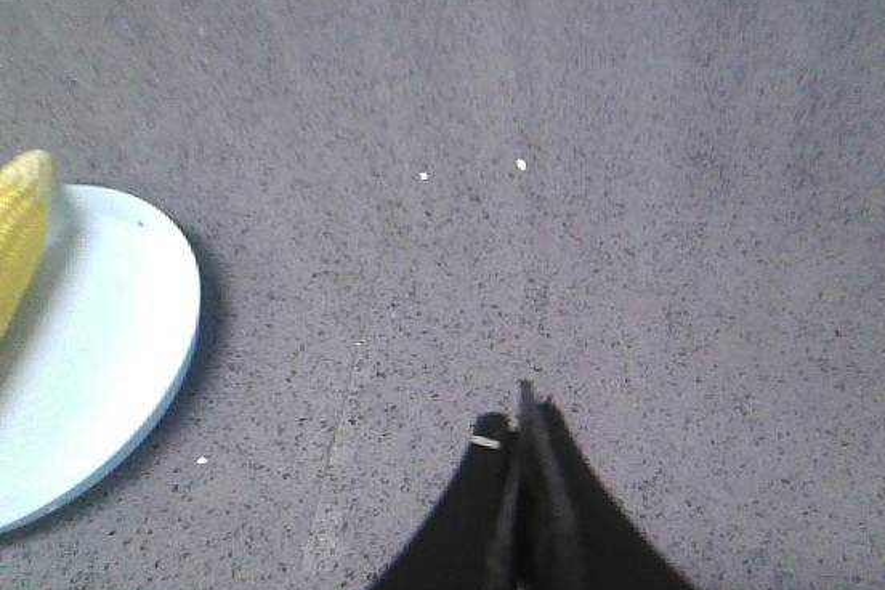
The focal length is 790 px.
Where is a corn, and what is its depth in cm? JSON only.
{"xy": [26, 178], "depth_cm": 38.9}
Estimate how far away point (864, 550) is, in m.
0.298
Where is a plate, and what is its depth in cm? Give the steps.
Pixel: (98, 345)
Edge pixels: (32, 520), (148, 206)
Apparent span = √((148 - 32)² + (520 - 206)²) = 335 px
True span ≈ 15.4 cm
Distance from the camera = focal length × true span / apparent span = 790 × 15.4 / 335 = 36.3 cm
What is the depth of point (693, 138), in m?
0.431
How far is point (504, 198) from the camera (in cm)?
41.4
